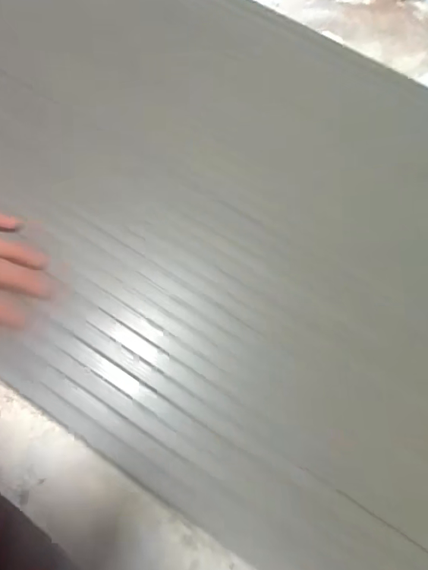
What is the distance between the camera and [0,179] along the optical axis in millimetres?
396

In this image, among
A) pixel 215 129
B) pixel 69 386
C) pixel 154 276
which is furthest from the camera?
pixel 215 129

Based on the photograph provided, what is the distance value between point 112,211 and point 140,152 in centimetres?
7.1

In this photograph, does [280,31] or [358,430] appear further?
[280,31]

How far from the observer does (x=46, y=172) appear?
0.41m

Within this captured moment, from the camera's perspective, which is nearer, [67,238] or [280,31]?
[67,238]

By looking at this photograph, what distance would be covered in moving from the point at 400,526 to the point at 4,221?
402 mm

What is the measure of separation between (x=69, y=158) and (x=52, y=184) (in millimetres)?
34

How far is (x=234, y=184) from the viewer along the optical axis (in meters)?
0.44

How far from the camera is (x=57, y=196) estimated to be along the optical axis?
40.6cm

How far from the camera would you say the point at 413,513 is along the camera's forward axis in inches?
15.71

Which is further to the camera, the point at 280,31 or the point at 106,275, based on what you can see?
the point at 280,31

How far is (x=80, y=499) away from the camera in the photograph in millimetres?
405

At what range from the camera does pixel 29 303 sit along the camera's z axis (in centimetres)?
36.0

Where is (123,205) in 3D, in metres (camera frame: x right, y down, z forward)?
(-0.095, -0.082, 0.421)

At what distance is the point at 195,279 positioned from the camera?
0.41m

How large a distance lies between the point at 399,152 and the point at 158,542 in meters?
0.43

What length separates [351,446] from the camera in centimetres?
40.4

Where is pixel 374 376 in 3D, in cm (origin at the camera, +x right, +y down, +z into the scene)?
(12.8, 7.2, 42.4)

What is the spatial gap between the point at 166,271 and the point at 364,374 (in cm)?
19.1

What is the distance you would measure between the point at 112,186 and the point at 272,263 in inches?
6.77

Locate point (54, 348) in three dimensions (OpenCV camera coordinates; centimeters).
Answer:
(-13.8, 5.0, 36.5)

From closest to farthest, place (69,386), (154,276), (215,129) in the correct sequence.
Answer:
(69,386), (154,276), (215,129)
